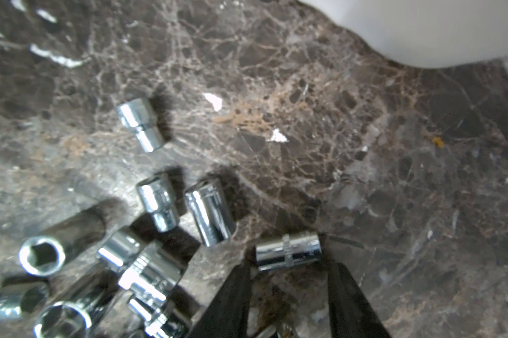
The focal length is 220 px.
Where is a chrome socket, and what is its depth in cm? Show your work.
Location: (290, 250)
Opposite edges: (256, 257), (320, 243)
Size in pixels = sqrt((320 - 256)^2 + (257 - 243)^2) = 66 px
Real size: about 2.7 cm
Depth = focal length * real size / size in pixels = 220 * 2.7 / 66 = 9.0 cm
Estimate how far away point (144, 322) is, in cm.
9.6
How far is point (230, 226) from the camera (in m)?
0.086
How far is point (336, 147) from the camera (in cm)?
9.5
